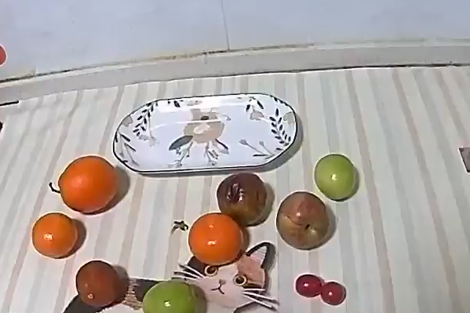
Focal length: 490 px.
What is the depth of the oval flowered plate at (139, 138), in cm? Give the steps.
Physical size: about 28.6 cm
Edges: (113, 140), (301, 129)
Size in the image = sqrt((301 - 113)^2 + (140 - 129)^2) = 188 px
Depth = focal length * physical size / size in the image = 490 * 28.6 / 188 = 74.5 cm
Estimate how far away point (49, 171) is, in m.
0.737
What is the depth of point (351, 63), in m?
0.812
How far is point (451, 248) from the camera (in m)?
0.565
